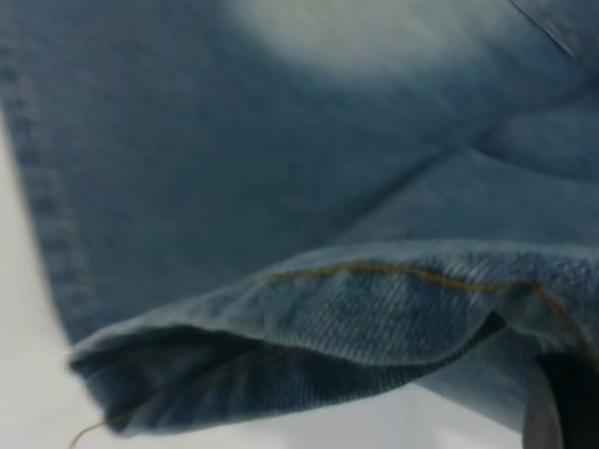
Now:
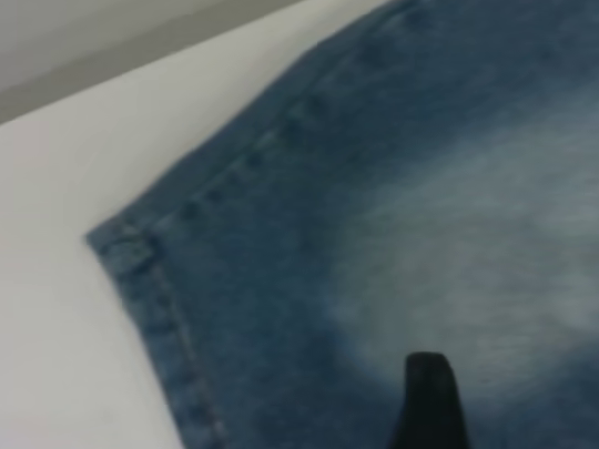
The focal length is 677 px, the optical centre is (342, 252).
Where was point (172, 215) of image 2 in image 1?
out of view
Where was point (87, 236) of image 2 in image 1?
out of view
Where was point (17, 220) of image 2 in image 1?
out of view
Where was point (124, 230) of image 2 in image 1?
out of view
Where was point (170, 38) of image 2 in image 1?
out of view
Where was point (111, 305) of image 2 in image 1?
out of view
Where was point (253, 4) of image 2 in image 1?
out of view
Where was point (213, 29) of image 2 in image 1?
out of view
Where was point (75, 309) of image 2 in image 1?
out of view
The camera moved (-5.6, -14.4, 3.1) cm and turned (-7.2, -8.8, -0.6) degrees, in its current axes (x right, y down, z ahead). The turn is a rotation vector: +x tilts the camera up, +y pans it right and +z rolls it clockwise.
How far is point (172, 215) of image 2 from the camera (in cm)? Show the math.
In image 1: out of view, so can't triangulate
Estimated depth ≈ 30.0 cm
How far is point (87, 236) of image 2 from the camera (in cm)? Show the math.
In image 1: out of view, so can't triangulate
Estimated depth ≈ 31.0 cm
